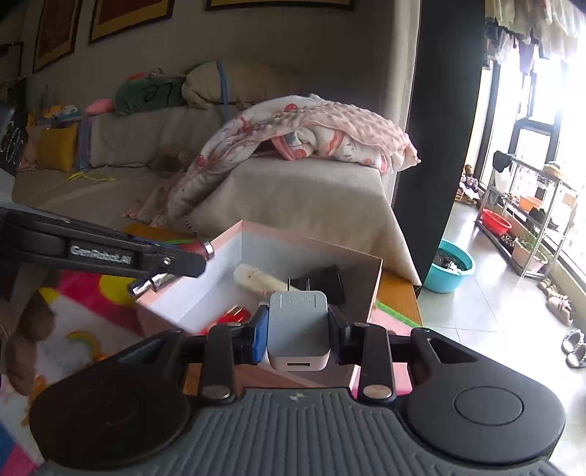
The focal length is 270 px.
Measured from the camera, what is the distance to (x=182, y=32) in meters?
0.941

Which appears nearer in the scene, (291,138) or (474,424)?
(474,424)

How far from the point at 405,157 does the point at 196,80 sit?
83.8 centimetres

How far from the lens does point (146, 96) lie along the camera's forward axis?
895 millimetres

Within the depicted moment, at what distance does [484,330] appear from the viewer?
105.2 centimetres

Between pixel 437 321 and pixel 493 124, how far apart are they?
2910 millimetres

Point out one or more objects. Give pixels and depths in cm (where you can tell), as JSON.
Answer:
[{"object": "grey-white USB charger plug", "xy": [297, 322], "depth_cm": 12.9}, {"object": "pink open box", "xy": [252, 229], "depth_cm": 36.5}, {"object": "beige sofa", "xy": [293, 194], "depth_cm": 40.8}, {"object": "cream tube", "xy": [256, 279], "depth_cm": 31.6}, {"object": "teal basin", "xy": [452, 269]}, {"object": "pink blanket", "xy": [311, 136], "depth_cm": 40.9}]

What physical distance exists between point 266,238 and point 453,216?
245.8cm

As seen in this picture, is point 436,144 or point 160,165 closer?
point 436,144

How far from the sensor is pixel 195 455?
3.6cm

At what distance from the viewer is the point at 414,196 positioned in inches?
34.56

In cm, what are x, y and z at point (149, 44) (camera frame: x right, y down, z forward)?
(-76.5, -105.6, 97.4)

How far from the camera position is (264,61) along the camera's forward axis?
37.15 inches

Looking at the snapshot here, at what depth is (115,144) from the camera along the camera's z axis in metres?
1.034

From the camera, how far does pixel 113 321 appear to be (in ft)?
0.857

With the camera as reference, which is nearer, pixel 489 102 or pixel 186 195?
pixel 186 195

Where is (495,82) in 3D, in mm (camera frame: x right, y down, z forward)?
(2484, -2062, 2257)

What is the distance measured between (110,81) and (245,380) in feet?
5.512
